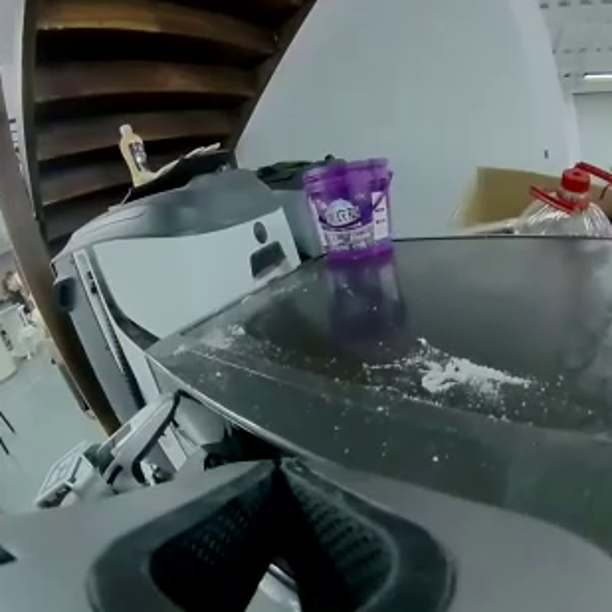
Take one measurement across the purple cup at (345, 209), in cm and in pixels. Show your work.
Real size ≈ 14.4 cm
Edge pixels: (309, 209), (389, 209)
Apparent size = 389 - 309 = 80 px
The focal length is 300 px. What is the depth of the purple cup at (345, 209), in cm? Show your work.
Distance = focal length × real size / apparent size = 300 × 14.4 / 80 = 54.0 cm
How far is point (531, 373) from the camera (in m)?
0.171
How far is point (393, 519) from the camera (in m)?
0.062
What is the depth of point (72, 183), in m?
1.287
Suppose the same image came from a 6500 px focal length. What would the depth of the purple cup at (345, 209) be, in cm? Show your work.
Distance = focal length × real size / apparent size = 6500 × 14.4 / 80 = 1170.0 cm
